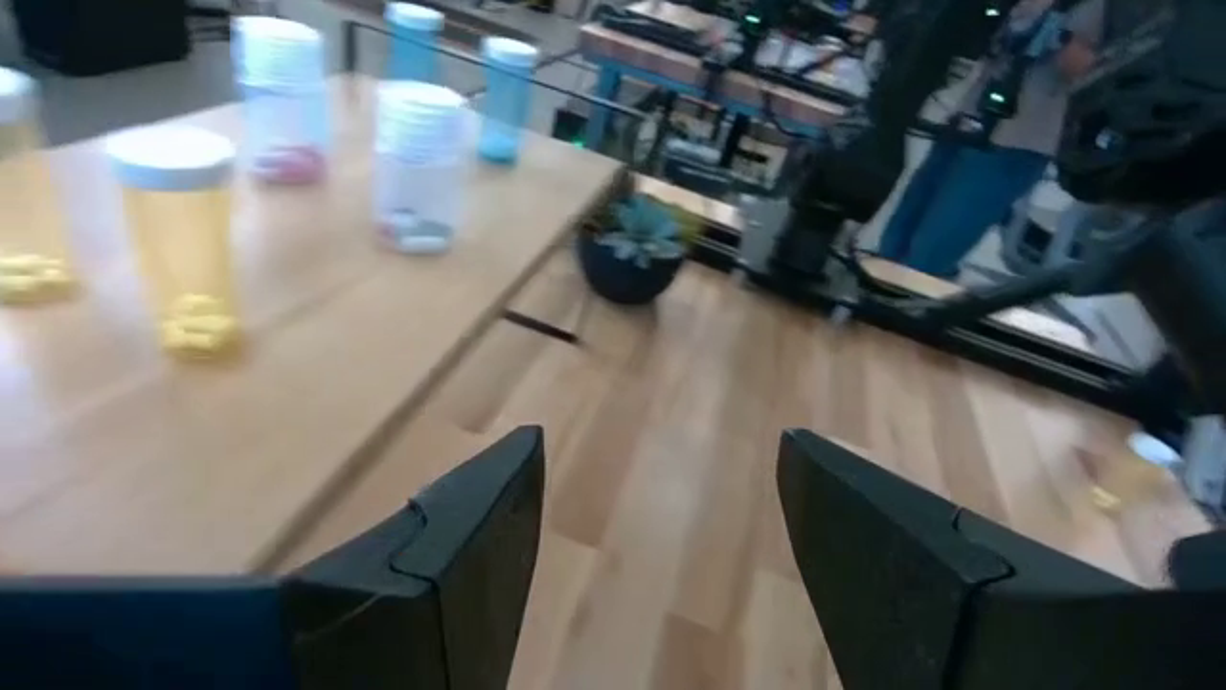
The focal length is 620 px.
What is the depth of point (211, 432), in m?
0.168
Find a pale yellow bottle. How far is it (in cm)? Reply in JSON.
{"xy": [173, 161], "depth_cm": 15.2}
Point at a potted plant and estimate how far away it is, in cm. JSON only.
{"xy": [633, 242], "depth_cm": 48.9}
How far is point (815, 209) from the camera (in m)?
0.602
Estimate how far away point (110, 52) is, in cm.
260.2
